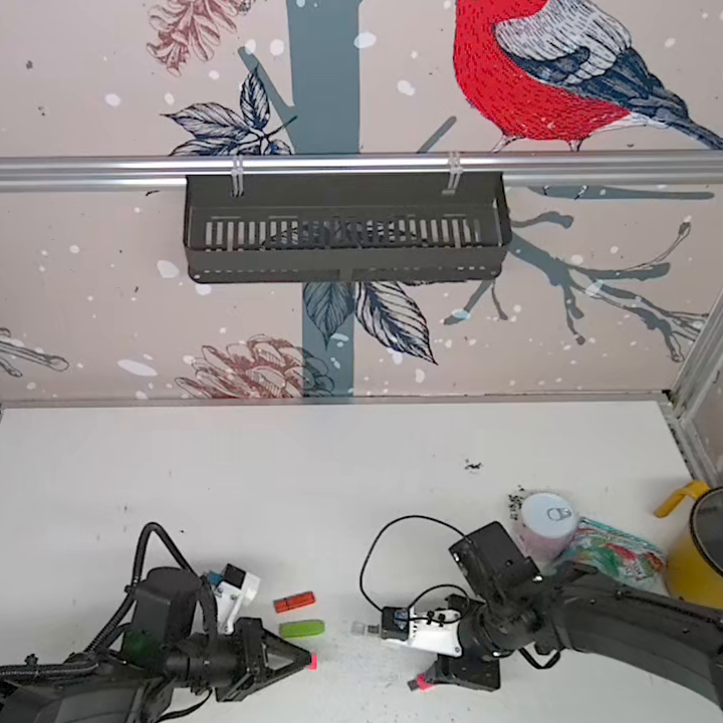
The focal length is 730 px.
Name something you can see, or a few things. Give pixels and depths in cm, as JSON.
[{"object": "black wire basket", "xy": [357, 225], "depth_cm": 107.7}]
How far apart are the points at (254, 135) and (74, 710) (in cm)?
73.4
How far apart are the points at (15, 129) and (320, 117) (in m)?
0.39
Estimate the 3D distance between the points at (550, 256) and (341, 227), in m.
0.31
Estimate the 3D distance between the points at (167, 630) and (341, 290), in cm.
61.5
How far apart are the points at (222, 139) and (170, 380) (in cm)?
43.0
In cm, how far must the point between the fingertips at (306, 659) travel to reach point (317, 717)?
8.8
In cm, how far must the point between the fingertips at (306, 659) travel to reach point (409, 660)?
15.5
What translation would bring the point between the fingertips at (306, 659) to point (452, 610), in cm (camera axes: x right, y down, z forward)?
16.8, -6.1, -1.7
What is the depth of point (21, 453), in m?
1.21
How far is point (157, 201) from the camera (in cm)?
100.6
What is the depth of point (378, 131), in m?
0.95
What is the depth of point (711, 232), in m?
1.03
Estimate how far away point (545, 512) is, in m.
1.01
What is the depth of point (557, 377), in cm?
125.3
